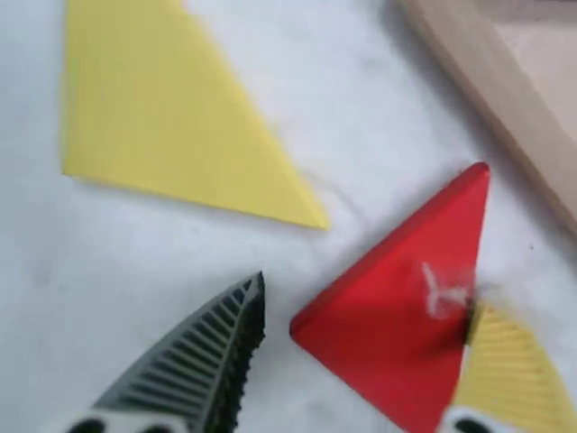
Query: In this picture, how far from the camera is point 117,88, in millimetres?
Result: 97
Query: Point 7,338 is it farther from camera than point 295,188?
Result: yep
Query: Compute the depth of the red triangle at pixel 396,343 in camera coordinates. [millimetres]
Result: 117
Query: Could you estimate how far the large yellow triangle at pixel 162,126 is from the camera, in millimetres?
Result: 99
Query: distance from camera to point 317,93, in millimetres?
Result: 102
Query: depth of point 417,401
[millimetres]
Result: 126
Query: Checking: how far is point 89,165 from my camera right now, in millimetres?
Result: 103
